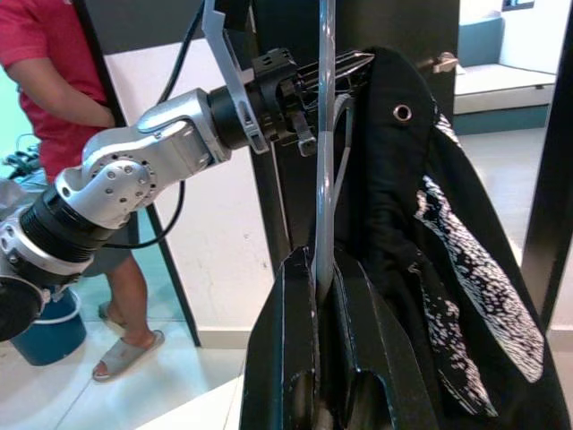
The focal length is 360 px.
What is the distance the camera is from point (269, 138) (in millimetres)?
257

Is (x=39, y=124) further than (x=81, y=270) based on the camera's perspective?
Yes

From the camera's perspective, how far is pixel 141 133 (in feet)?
0.815

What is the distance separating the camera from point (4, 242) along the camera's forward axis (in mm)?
253

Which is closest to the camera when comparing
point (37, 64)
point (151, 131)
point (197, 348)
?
point (151, 131)

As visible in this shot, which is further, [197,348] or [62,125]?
[197,348]

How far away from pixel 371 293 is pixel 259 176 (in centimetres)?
84.7

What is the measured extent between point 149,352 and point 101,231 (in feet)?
3.967

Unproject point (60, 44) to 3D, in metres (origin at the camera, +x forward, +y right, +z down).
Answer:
(0.794, -0.502, -0.369)

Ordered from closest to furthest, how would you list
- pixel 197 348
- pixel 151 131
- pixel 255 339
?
1. pixel 255 339
2. pixel 151 131
3. pixel 197 348

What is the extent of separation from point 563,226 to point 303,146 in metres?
0.895

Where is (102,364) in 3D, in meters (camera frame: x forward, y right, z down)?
(1.242, -0.639, 0.529)

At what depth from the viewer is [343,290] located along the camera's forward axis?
7.5cm

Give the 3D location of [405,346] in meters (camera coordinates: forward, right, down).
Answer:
(0.076, 0.025, 0.028)

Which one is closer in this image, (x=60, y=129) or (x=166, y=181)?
(x=166, y=181)

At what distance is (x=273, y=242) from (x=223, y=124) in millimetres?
754

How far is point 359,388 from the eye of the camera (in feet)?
0.213

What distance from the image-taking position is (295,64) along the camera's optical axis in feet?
0.771

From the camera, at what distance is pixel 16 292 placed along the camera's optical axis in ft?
0.855

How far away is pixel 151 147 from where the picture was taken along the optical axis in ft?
0.797

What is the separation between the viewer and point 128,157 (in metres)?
0.246

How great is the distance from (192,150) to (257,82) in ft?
0.213

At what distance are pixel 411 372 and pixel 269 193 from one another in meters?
0.869
